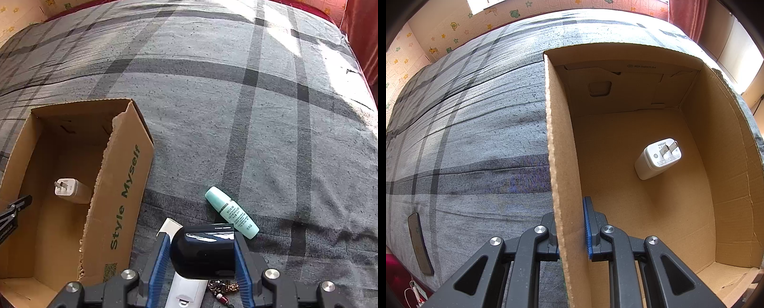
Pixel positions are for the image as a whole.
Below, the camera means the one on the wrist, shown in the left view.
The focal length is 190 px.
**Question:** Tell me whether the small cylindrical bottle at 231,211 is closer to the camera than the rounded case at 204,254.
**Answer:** no

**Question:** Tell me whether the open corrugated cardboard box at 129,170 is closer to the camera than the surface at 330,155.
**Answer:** yes

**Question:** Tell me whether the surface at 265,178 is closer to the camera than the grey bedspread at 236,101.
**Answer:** yes

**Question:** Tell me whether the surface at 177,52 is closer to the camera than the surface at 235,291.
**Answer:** no

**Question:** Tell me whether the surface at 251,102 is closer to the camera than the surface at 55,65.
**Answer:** yes

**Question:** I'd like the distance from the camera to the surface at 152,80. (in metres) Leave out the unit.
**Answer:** 0.384

